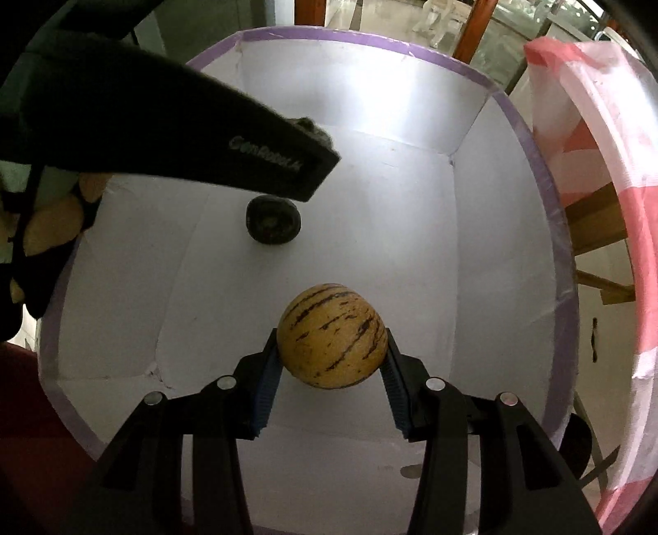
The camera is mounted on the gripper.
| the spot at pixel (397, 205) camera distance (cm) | 21.1 |
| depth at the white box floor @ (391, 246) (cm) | 19.8 |
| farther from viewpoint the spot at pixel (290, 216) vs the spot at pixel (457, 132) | spot at pixel (457, 132) |
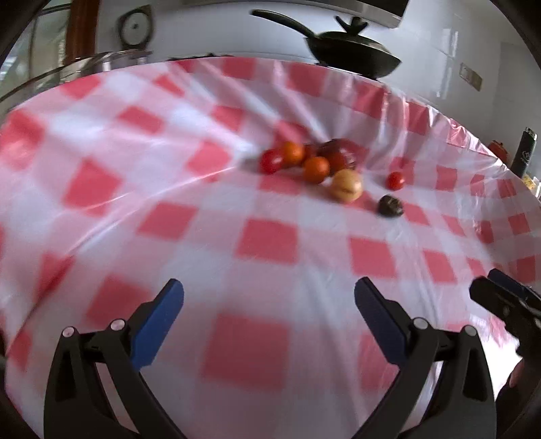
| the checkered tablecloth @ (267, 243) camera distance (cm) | 20.0 |
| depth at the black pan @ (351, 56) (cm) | 37.5 |
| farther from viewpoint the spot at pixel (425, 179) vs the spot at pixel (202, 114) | spot at pixel (425, 179) |
